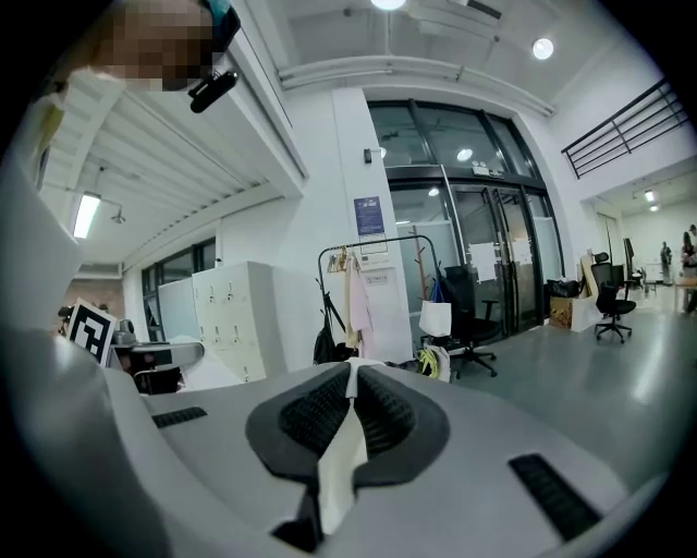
Is the separation between pixel (241,186) and the camera under 0.8 metres? Write 1 for yes and 0 for no.

0

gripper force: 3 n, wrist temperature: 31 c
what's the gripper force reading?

3 n

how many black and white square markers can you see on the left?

just one

Need to know the nearer one: the clothes rack @ (357,296) or pixel (445,261).

the clothes rack @ (357,296)

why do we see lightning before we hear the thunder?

because light travels much faster than sound.

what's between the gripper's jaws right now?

something thin and whitish

Depth of pixel (289,327) from the viewer? I need it in metres. No need to be exact.

1.9 metres

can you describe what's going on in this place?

it's a bright indoor space with white walls, a grey floor and tall dark-framed glass doors. there are white lockers, a clothes rack and some black office chairs around, and a few figures far off on the right. part of a person is also visible up close at the top left.

From this vantage point, how far off is pixel (493,344)? I need it in metres. No need to be exact.

2.0 metres

